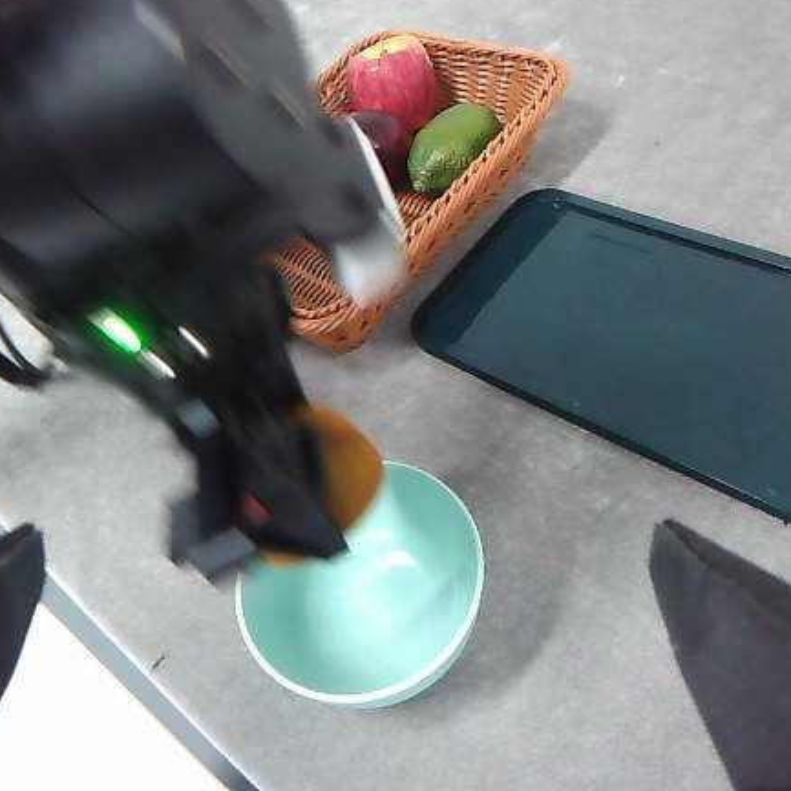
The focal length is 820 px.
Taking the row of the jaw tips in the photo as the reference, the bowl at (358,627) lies below it.
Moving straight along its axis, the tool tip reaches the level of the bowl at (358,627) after 9.3in.
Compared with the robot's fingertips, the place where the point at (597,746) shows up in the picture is lower.
